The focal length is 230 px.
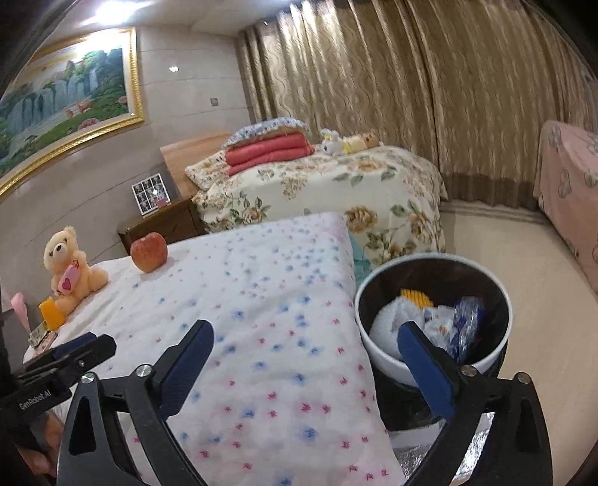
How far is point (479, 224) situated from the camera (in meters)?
1.237

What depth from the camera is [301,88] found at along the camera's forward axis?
1778mm

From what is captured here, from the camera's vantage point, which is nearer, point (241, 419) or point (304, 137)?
point (241, 419)

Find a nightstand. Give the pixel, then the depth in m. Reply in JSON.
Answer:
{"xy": [161, 224], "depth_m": 1.247}

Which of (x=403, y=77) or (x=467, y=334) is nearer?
(x=467, y=334)

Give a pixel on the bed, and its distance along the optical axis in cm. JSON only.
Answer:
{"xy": [261, 299], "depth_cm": 27.1}

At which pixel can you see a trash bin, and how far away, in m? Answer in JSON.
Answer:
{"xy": [486, 272], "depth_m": 0.240}

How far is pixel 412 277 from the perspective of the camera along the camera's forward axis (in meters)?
0.324

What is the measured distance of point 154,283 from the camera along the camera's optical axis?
385 millimetres

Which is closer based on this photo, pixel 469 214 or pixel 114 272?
pixel 114 272

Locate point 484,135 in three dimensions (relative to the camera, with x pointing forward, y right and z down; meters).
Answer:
(1.209, 1.439, -0.968)

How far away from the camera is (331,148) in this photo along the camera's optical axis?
1.269m

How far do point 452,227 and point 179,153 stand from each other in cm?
206.3

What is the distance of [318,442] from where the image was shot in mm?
120

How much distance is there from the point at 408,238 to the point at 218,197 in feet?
3.685

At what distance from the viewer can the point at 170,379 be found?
0.065 m

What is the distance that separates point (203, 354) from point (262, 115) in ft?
8.490

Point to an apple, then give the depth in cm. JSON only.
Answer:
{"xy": [148, 252], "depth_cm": 40.7}

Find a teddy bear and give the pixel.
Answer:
[71,267]

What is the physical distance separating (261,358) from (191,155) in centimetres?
187.2

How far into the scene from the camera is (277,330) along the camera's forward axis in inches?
9.00

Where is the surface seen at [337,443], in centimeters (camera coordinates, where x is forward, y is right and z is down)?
(11.7, 2.3, 12.7)
